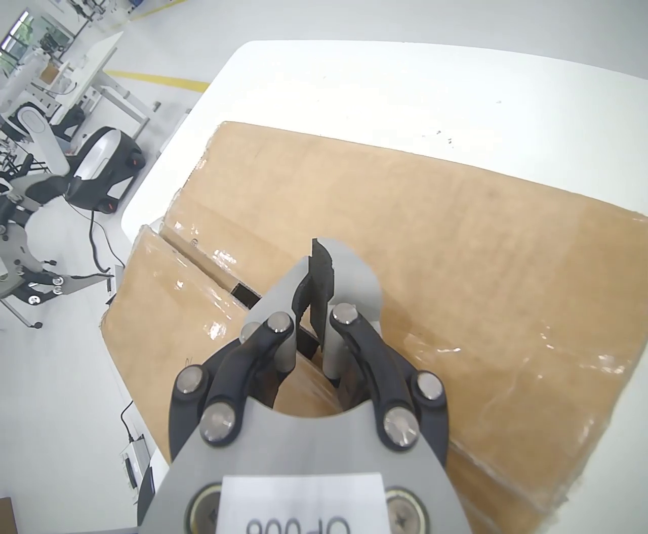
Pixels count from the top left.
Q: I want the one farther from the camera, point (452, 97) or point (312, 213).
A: Point (452, 97)
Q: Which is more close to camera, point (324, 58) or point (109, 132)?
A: Point (324, 58)
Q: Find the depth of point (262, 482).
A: About 0.047 m
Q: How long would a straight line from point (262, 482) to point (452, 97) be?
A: About 0.413 m
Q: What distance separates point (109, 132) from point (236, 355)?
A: About 2.521 m
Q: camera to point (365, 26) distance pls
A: About 1.341 m
